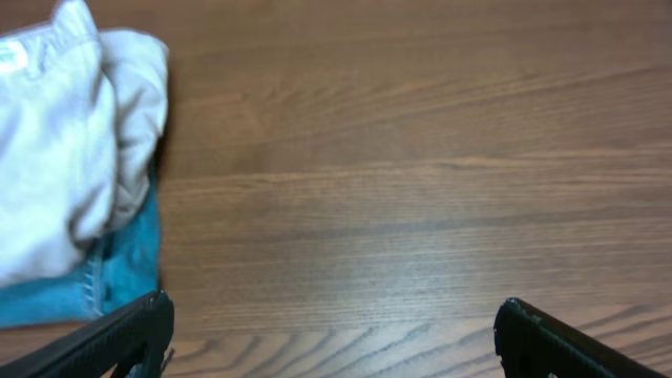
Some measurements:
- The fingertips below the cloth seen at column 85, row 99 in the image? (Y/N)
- Y.
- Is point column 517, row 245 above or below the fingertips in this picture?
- In the picture, point column 517, row 245 is above the fingertips.
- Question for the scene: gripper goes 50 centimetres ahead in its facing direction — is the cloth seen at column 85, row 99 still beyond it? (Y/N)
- N
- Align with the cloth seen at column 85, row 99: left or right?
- Confirmed: left.
